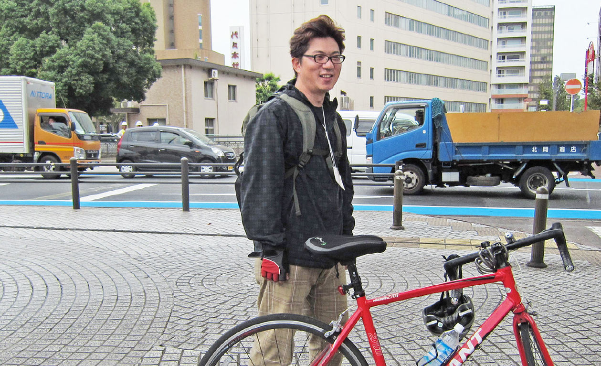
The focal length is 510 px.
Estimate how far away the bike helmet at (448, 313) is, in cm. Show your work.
Edges: (423, 316), (474, 316)
Real size ~ 21.5 cm
Size in pixels = 474 - 423 = 51 px
Distance = focal length * real size / size in pixels = 510 * 21.5 / 51 = 215.0 cm
